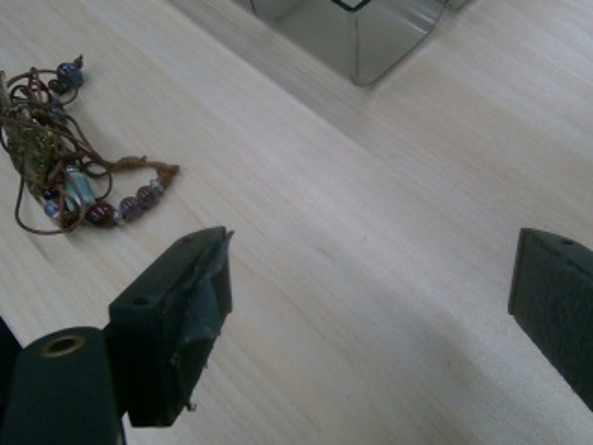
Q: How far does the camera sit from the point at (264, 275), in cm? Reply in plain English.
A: The depth at the point at (264, 275) is 14.6 cm.
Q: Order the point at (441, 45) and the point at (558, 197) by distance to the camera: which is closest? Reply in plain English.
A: The nearer to the camera, of the point at (441, 45) and the point at (558, 197), is the point at (558, 197).
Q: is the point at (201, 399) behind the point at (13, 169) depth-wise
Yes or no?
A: no
